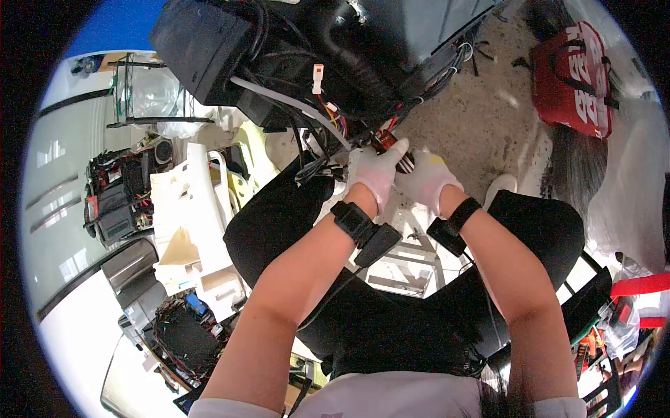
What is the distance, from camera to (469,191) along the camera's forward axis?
0.654m

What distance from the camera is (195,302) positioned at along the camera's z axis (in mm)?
1071

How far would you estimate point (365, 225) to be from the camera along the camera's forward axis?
281mm

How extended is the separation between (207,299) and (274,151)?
0.589 metres

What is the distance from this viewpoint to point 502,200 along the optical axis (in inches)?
21.43

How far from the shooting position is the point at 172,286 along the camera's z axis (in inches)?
27.69

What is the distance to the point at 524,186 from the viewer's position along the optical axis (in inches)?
22.42

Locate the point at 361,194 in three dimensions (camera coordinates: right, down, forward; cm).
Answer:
(1.5, -3.4, 28.4)

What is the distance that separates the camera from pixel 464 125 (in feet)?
1.911

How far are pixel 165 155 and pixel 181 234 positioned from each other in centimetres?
63.3

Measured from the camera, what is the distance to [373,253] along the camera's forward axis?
0.290 metres

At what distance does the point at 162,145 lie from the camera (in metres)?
0.868

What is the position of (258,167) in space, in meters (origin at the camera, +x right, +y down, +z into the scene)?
(-0.391, -0.224, 0.841)

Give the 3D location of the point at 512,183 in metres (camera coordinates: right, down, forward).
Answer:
(0.539, -0.121, 0.563)
